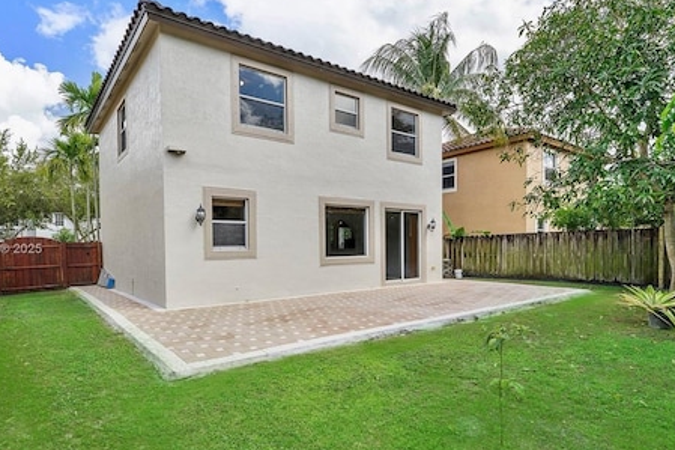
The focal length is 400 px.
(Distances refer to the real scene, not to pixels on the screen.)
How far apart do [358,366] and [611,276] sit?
38.9ft

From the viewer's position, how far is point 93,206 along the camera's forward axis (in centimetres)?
3227

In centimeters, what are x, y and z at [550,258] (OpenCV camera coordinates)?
(762, 122, 1452)

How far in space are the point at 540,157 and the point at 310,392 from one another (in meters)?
16.6

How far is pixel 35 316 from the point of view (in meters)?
8.17

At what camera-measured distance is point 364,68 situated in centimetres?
2173

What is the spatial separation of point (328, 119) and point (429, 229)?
496cm

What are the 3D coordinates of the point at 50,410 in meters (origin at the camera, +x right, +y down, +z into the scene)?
(-2.63, 1.70, 3.57)

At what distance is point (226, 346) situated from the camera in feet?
17.7

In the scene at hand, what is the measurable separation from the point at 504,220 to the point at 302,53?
1209cm

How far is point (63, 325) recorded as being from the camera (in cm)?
714

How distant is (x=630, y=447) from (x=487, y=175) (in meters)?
16.9

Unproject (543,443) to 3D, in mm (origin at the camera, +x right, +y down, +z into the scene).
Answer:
(1543, 1637, 2955)

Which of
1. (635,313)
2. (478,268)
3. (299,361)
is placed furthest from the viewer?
(478,268)

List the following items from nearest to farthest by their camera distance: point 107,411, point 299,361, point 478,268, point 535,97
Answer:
point 107,411 → point 299,361 → point 535,97 → point 478,268

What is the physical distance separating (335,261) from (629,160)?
22.4 ft

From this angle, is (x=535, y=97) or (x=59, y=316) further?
(x=535, y=97)

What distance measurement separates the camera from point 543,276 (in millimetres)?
14628

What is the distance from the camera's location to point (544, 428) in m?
3.20

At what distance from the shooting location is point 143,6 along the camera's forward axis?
8064mm

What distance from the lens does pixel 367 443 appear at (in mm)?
2948

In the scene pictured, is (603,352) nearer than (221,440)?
No

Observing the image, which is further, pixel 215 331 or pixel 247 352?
pixel 215 331
